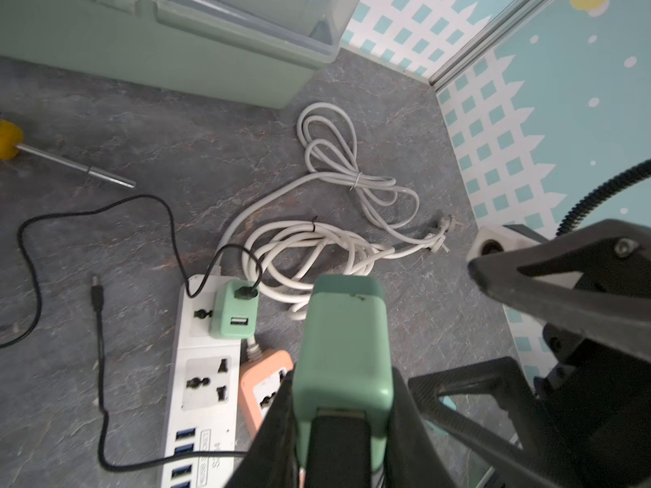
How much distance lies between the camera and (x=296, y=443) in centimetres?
7.2

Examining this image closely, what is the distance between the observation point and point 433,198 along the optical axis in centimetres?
53.2

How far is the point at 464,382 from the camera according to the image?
0.149 metres

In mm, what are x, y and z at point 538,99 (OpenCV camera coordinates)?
(443, -281, 532)

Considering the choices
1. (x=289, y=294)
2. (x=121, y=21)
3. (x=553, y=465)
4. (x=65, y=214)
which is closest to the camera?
(x=553, y=465)

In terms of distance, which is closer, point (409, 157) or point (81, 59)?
point (81, 59)

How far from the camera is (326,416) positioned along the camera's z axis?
0.071 meters

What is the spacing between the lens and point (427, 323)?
1.399 ft

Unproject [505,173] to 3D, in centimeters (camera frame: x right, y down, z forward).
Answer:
(41.3, -15.2, 59.4)

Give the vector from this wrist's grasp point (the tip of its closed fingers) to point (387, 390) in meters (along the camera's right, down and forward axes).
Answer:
(0.010, -0.014, -0.028)

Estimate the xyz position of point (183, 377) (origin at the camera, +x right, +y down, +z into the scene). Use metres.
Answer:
(-0.109, 0.097, 0.220)

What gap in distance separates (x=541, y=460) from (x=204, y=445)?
0.218 metres

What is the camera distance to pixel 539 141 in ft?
1.759

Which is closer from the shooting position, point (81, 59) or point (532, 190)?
point (81, 59)

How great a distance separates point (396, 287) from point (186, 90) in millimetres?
356

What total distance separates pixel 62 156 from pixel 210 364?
20.6 cm

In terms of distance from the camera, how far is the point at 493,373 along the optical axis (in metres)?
0.152

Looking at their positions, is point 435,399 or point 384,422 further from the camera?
point 435,399

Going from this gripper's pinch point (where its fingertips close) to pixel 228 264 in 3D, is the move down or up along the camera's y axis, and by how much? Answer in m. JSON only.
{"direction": "up", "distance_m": 0.029}

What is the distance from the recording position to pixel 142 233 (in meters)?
0.256

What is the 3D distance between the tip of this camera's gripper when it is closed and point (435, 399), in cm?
7.6

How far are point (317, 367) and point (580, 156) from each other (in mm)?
664

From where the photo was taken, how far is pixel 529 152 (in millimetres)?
553

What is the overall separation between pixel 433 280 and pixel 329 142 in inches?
10.92

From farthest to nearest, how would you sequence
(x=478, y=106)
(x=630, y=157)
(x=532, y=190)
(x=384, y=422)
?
(x=478, y=106) > (x=532, y=190) > (x=630, y=157) > (x=384, y=422)

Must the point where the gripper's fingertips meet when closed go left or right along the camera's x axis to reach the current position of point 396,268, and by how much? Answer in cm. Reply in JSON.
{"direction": "right", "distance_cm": 10.7}

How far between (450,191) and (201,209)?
1.625ft
